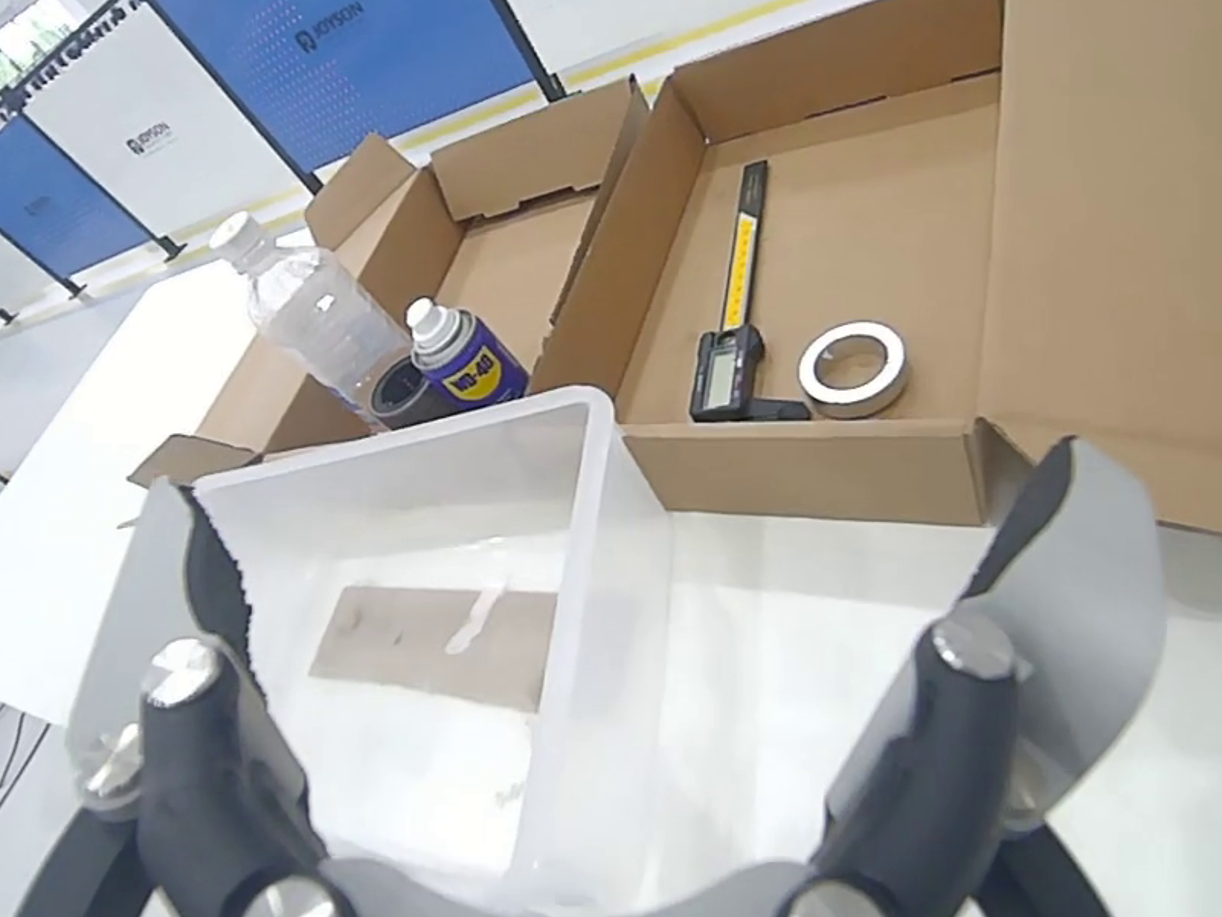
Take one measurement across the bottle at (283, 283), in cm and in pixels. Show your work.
Physical size ≈ 12.7 cm
Edge pixels: (217, 230), (388, 367)
Size in the image = √((388 − 217)² + (367 − 230)²) = 219 px
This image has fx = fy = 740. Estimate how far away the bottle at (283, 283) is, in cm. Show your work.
Distance = focal length × physical size / size in the image = 740 × 12.7 / 219 = 42.9 cm
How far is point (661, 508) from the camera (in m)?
0.351
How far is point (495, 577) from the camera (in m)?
0.406
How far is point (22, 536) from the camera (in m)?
0.816
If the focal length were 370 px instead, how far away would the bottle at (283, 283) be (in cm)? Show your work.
Distance = focal length × physical size / size in the image = 370 × 12.7 / 219 = 21.5 cm
